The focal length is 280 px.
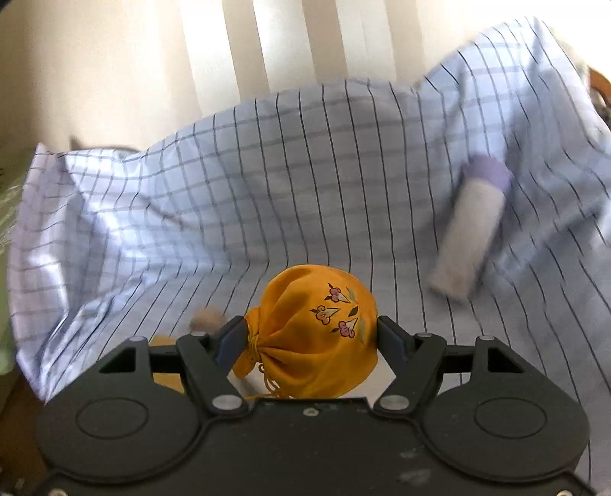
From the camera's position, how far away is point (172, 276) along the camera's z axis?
474 millimetres

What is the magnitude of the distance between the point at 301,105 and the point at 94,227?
44.2 cm

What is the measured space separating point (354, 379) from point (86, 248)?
1.753ft

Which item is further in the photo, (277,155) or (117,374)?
(277,155)

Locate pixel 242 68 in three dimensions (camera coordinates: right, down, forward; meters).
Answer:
(-0.114, -0.297, 0.386)

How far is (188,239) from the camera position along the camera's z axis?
0.453m

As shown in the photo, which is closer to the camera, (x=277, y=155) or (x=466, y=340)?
(x=466, y=340)

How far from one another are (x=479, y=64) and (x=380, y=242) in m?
0.302

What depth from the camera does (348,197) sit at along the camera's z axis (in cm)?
40.3

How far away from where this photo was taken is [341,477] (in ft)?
0.120

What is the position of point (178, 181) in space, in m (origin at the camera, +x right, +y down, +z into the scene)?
(-0.216, -0.113, 0.413)

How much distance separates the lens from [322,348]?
112mm

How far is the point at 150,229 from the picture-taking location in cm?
43.8

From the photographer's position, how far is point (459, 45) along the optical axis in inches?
12.75

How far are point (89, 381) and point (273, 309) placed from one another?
84 millimetres

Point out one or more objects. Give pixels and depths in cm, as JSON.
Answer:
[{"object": "orange embroidered drawstring pouch", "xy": [311, 335], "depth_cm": 11.3}, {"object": "lilac-capped tube", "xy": [471, 229], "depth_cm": 30.5}]

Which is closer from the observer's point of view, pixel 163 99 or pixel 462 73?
pixel 462 73

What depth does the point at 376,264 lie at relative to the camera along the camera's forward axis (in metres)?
0.426
